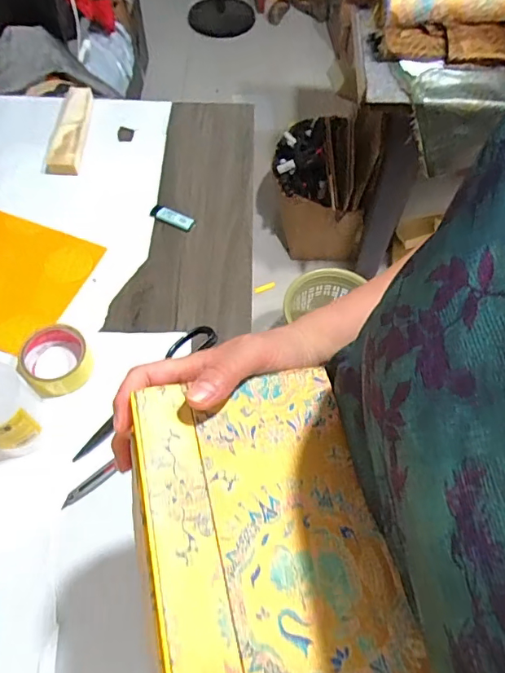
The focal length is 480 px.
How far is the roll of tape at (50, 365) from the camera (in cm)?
64.8
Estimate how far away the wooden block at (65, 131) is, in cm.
90.1
